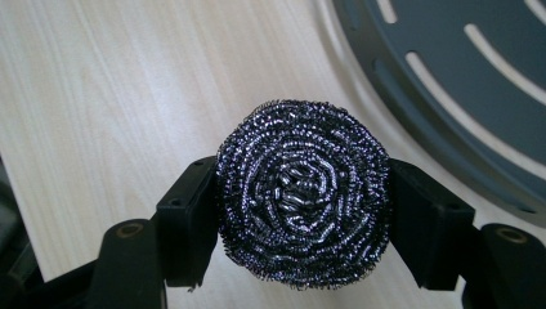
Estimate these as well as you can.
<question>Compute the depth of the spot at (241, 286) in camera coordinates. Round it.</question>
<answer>roughly 17 cm</answer>
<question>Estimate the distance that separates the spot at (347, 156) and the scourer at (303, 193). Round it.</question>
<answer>roughly 2 cm</answer>
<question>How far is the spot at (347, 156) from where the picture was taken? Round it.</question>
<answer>roughly 8 cm</answer>
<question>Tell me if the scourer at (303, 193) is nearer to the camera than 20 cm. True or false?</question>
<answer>true</answer>
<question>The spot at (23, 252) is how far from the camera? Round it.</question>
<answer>roughly 26 cm</answer>
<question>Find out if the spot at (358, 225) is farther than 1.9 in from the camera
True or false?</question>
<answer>true</answer>
